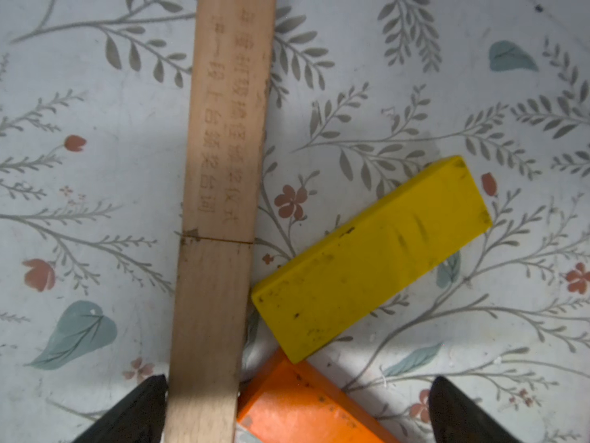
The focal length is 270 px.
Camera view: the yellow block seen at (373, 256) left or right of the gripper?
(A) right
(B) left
(A) right
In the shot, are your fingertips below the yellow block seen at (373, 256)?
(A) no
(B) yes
(B) yes
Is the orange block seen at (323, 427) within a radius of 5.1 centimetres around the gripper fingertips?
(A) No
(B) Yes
(B) Yes
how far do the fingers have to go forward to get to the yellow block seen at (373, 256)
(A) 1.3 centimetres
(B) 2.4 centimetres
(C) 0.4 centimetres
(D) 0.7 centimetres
(B) 2.4 centimetres
